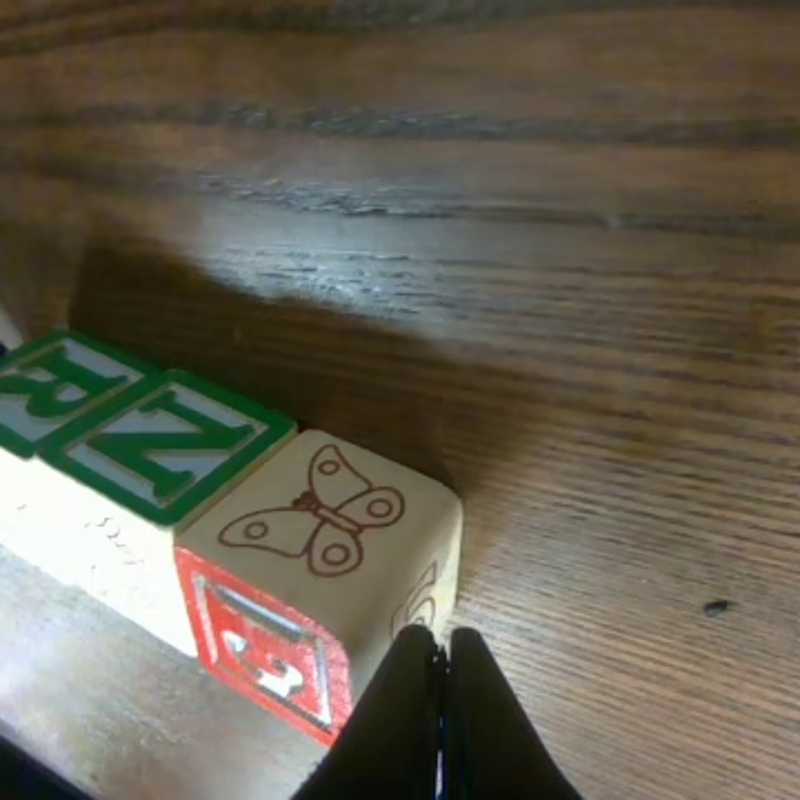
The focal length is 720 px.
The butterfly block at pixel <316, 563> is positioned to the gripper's left.
